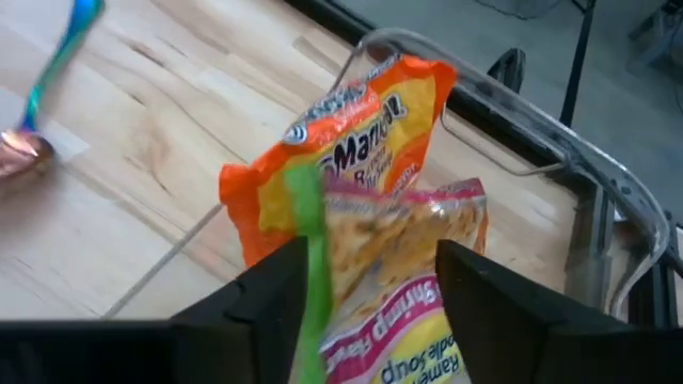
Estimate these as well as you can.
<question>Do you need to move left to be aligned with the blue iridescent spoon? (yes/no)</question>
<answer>yes</answer>
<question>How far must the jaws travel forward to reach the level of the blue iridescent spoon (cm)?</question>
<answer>8.4 centimetres</answer>
